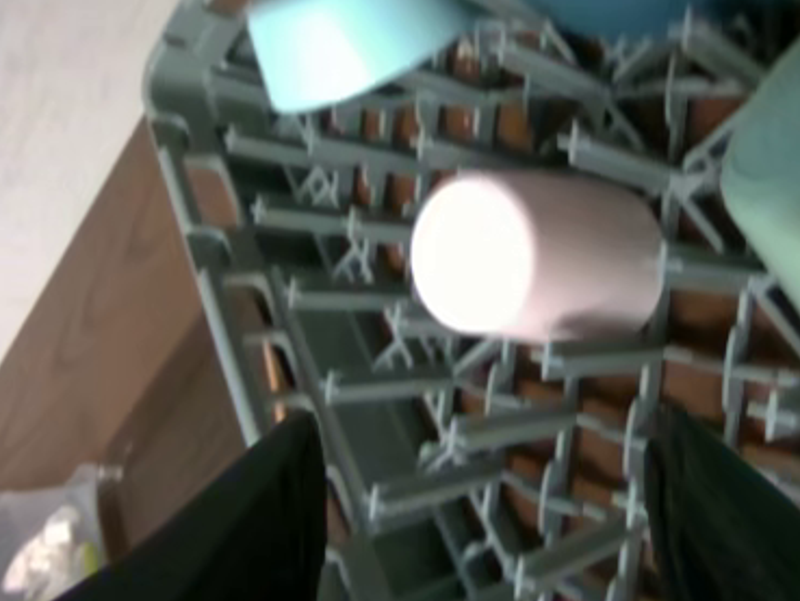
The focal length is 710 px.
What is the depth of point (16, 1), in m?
0.55
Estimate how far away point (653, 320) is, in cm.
29.9
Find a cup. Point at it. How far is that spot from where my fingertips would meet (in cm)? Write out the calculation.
Where the fingertips would meet: at (471, 467), depth ~ 9.5 cm
Cup: at (534, 241), depth ~ 23.7 cm
Ahead = object depth - fingertip depth = 23.7 - 9.5 = 14.2 cm
Right of the fingertips ~ 2.1 cm
Down from the fingertips ~ -2.4 cm
Distance = sqrt(ahead**2 + right**2 + down**2) = sqrt(14.2**2 + 2.1**2 + (-2.4)**2) = 14.6 cm
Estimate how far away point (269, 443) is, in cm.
8.4
